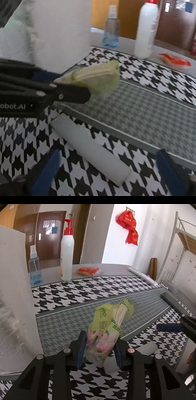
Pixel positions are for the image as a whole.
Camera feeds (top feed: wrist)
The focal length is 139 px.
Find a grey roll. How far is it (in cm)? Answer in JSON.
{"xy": [93, 146], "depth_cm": 14.1}
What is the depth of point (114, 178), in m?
0.12
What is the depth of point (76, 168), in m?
0.13
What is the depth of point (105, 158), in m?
0.13
